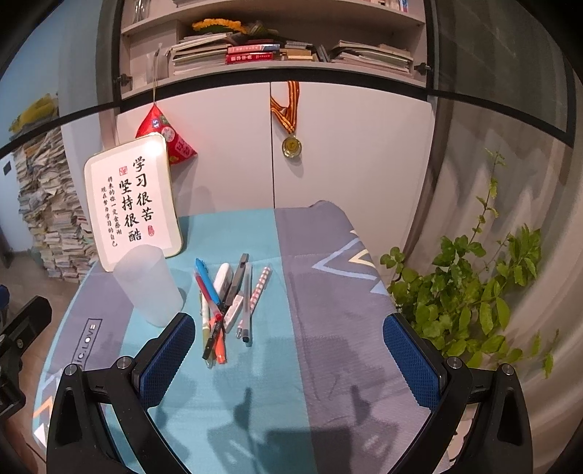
The spot at pixel (294, 342) sits 10.4 in from the camera.
In the depth comparison of the spot at pixel (231, 147) and the spot at pixel (317, 232), the closer one is the spot at pixel (317, 232).
The real-world distance between the spot at pixel (415, 286) and the spot at pixel (446, 200) is approximately 15.0 in.
From the look of it, the spot at pixel (176, 76) is 18.0 in from the camera.
The spot at pixel (446, 200) has a depth from the camera of 26.4 in.
Looking through the camera, the spot at pixel (415, 286) is about 22.1 in away.
